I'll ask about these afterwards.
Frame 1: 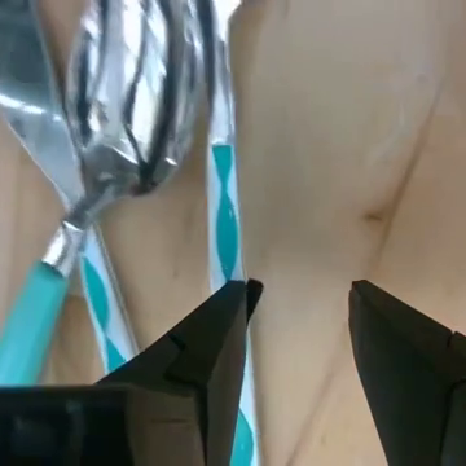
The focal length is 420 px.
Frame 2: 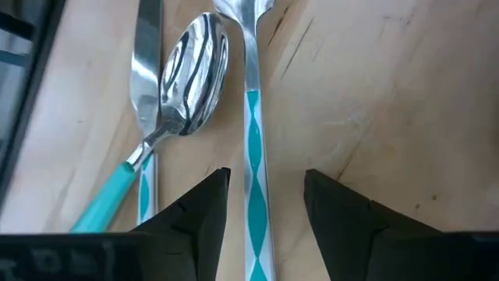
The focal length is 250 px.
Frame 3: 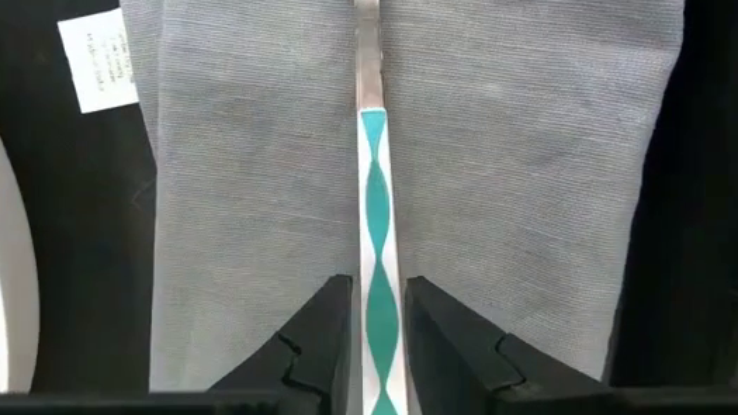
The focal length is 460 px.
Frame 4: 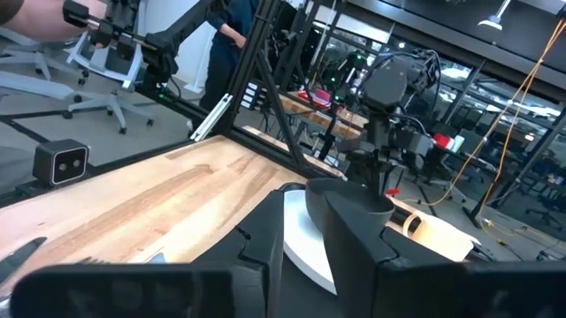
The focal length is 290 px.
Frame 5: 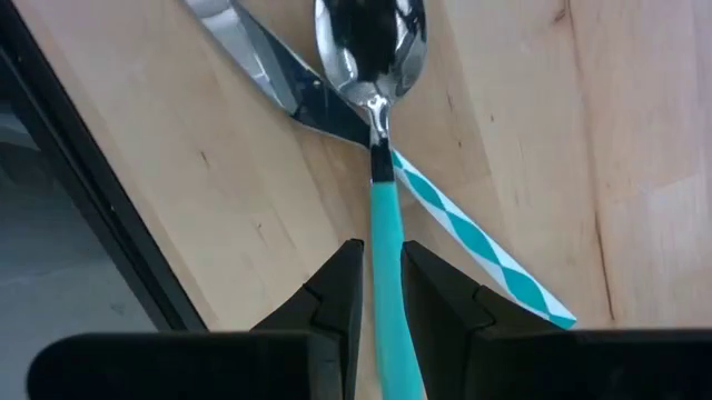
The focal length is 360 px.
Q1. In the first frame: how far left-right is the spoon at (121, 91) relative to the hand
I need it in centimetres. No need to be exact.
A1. left 5 centimetres

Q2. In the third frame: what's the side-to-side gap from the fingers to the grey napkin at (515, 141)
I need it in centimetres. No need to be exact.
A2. right 3 centimetres

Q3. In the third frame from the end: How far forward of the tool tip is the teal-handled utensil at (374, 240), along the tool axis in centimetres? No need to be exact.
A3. 1 centimetre

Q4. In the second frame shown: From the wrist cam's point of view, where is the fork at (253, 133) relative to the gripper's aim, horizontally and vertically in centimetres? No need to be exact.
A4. left 1 centimetre, up 2 centimetres

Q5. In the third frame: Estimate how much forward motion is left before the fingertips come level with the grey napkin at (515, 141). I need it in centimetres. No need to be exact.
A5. 1 centimetre

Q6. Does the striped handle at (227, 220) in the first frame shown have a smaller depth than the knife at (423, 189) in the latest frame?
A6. yes

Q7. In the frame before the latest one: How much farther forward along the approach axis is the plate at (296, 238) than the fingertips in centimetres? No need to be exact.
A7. 27 centimetres

